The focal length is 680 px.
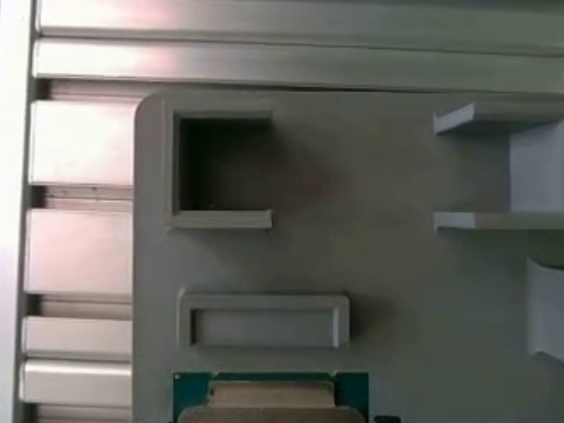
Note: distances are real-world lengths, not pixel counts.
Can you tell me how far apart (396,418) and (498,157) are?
12.1cm

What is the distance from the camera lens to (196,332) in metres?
0.232

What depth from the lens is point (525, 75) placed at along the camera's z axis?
25.5cm

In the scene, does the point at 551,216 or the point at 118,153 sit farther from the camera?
the point at 118,153

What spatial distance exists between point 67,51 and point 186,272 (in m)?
0.093

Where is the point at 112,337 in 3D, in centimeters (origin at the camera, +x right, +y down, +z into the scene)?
(-6.2, 4.6, 24.6)

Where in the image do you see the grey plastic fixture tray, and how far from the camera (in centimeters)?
[403, 330], 24.6 centimeters

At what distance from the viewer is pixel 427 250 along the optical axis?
0.808ft

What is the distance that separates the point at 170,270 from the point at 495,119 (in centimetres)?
11.9

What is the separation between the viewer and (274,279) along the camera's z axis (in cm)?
24.2

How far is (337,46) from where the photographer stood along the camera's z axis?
251 mm

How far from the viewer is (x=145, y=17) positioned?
24.6 centimetres

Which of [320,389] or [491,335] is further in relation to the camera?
[491,335]

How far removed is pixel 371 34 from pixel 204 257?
103 mm

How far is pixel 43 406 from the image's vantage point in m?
0.246

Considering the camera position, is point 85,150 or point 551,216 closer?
point 551,216

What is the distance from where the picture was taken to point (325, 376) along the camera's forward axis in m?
0.175

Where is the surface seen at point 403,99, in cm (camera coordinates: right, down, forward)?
(4.3, -4.1, 24.5)
